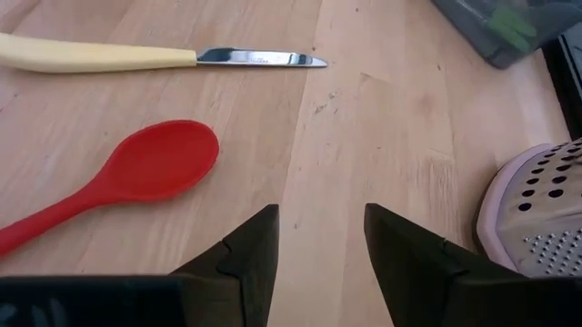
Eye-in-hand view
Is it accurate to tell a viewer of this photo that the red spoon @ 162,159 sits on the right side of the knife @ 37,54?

Yes.

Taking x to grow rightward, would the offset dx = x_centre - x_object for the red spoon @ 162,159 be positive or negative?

Positive.

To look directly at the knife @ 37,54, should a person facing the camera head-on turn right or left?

Right.

